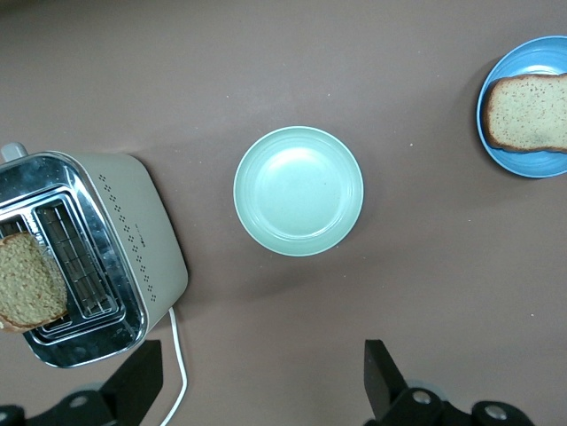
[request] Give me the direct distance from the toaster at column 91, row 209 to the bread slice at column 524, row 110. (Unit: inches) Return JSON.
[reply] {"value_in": 23.2}
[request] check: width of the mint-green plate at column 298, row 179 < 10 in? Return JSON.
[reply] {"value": true}
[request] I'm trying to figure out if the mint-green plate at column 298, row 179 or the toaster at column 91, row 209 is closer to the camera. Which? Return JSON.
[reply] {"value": "toaster"}
